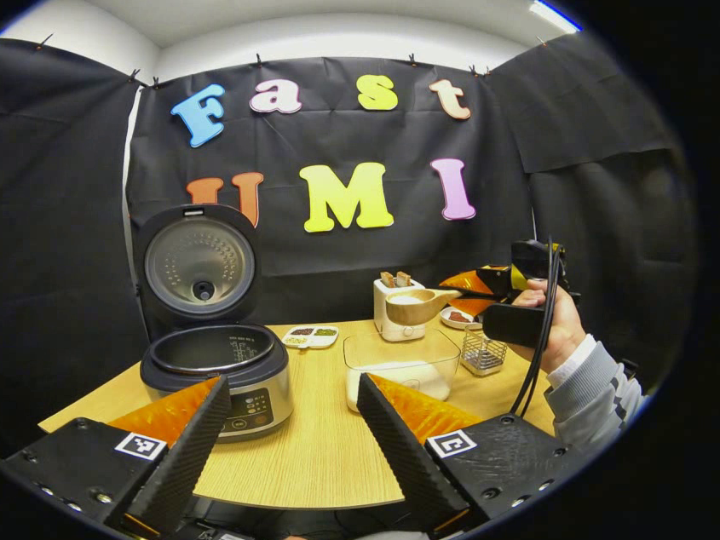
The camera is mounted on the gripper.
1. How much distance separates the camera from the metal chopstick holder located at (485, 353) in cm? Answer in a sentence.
The depth at the metal chopstick holder located at (485, 353) is 52.0cm.
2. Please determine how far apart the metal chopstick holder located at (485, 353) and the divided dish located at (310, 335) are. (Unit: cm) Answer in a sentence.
As the crow flies, the metal chopstick holder located at (485, 353) to the divided dish located at (310, 335) is 48.4cm.
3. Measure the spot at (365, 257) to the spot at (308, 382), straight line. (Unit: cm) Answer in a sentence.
As the crow flies, the spot at (365, 257) to the spot at (308, 382) is 60.5cm.
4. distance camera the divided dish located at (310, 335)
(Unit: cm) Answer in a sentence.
Seen from the camera, the divided dish located at (310, 335) lies at a depth of 76.5cm.
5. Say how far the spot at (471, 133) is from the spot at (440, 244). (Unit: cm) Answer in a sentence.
The distance from the spot at (471, 133) to the spot at (440, 244) is 55.0cm.
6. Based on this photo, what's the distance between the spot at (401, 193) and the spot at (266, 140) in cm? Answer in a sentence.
The distance separating the spot at (401, 193) and the spot at (266, 140) is roughly 57.8cm.
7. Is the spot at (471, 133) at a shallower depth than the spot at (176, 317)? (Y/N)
N
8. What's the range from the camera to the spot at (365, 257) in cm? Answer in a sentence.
The spot at (365, 257) has a depth from the camera of 100.7cm.
